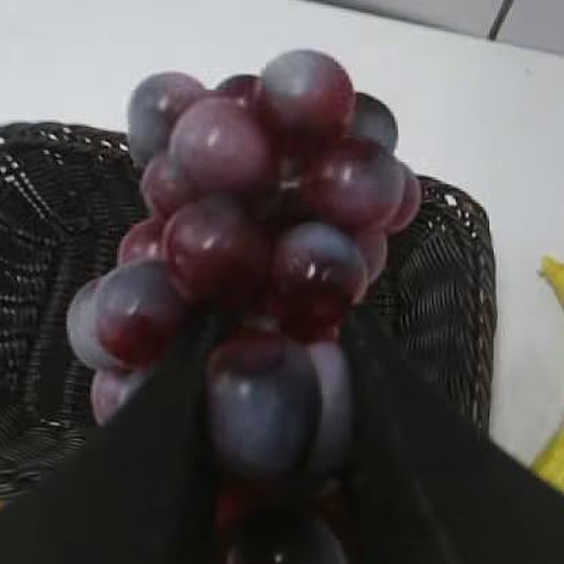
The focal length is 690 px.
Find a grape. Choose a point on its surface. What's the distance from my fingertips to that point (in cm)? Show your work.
Where the fingertips would meet: at (284, 366), depth ≈ 12.1 cm
Grape: at (142, 311), depth ≈ 10.7 cm
Ahead = object depth - fingertip depth = 10.7 - 12.1 = -1.4 cm
Right of the fingertips ≈ -2.2 cm
Down from the fingertips ≈ -1.2 cm
Straight-line distance = sqrt(ahead^2 + right^2 + down^2) = sqrt((-1.4)^2 + (-2.2)^2 + (-1.2)^2) = 2.9 cm
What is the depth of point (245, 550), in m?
0.097
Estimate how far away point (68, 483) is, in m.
0.071
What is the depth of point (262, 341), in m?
0.097
